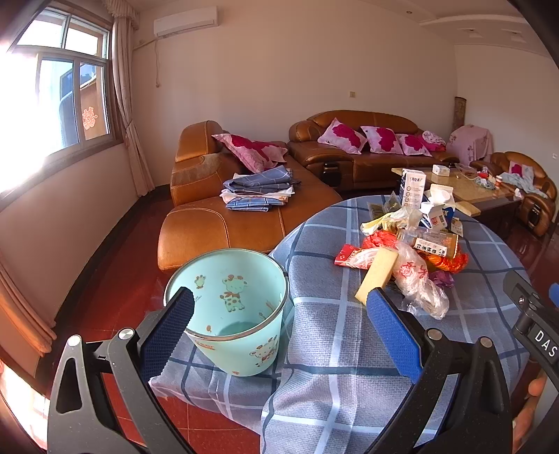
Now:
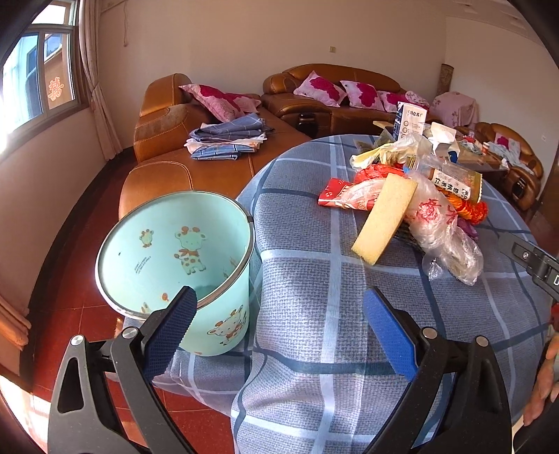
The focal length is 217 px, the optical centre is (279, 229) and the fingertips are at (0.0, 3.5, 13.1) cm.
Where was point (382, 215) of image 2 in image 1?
[374, 275]
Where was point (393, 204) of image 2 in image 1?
[382, 267]
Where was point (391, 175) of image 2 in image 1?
[380, 248]
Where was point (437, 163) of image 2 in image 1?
[420, 233]
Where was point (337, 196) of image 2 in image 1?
[348, 259]
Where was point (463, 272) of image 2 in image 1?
[433, 311]
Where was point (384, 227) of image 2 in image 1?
[376, 282]
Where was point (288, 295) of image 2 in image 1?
[311, 326]
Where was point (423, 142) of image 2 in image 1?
[413, 213]
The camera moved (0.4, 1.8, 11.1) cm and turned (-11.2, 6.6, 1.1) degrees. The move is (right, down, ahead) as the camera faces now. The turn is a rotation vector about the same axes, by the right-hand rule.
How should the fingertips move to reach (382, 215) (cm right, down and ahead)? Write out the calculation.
Same point in image 1: (374, 275)
Lens distortion: too large to triangulate
Depth ≈ 18.3 cm
Right of the camera ≈ 9.4 cm
Down from the camera ≈ -1.2 cm
Offset = (right, down, depth) − fingertips = (9.4, -1.2, 18.3) − (0.0, 3.5, 13.1) = (9.4, -4.7, 5.2) cm
Between the fingers? no
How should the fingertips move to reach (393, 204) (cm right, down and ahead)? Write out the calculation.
Same point in image 1: (382, 267)
Lens distortion: large, but it has little effect on this depth
Corrected for the turn = (382, 267) rotated by (11.2, -6.6, -1.1) degrees = (352, 222)
Disparity in x = 352 − 393 = -41 px
Pixels from centre = 352 − 279 = 73 px
Depth = (focal length × move right − pixels from centre × move ahead) / disparity = (217 × 0.4 − 73 × 11.1) / (-41) = (86.8 − 810.3) / (-41) = -723.5 / (-41) = 17.6 cm
Right of the camera ≈ 10.3 cm
Down from the camera ≈ -2.3 cm
Offset = (right, down, depth) − fingertips = (10.3, -2.3, 17.6) − (0.0, 3.5, 13.1) = (10.3, -5.8, 4.5) cm
Between the fingers? no
